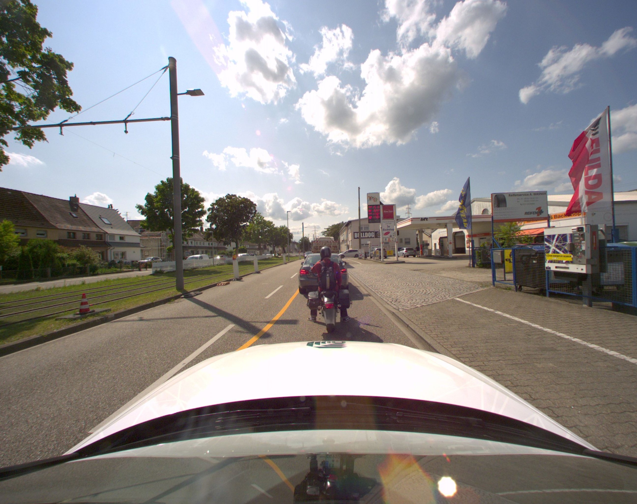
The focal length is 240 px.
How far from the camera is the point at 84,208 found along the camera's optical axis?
3727 cm

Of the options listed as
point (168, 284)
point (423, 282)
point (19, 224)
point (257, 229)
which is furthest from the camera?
point (257, 229)

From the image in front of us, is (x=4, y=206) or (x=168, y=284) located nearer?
(x=168, y=284)

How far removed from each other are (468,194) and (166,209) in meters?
26.4

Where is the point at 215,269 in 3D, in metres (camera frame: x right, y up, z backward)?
(-11.79, -2.08, -26.08)

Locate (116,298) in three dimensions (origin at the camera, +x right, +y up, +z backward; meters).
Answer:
(-8.17, -1.87, -9.43)

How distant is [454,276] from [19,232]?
140 feet

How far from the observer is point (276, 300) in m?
7.53

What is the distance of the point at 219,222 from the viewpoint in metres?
39.0

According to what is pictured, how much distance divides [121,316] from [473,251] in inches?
729

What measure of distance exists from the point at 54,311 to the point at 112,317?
2975 millimetres

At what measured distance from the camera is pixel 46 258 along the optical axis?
20514 mm

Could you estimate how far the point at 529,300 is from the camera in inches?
232

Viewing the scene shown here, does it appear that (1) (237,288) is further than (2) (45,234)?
No

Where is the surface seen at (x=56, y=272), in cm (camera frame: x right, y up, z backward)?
(-2320, -191, -2077)

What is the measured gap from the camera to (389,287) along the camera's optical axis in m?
9.24

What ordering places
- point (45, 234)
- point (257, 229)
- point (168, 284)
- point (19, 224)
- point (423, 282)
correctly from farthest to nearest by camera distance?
point (257, 229) → point (45, 234) → point (19, 224) → point (168, 284) → point (423, 282)

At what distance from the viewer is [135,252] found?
138ft

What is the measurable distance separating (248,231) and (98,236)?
21983mm

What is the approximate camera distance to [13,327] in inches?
222

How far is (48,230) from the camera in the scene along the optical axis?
1141 inches

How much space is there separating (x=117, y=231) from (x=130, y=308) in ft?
142

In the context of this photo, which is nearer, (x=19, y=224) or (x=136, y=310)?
(x=136, y=310)
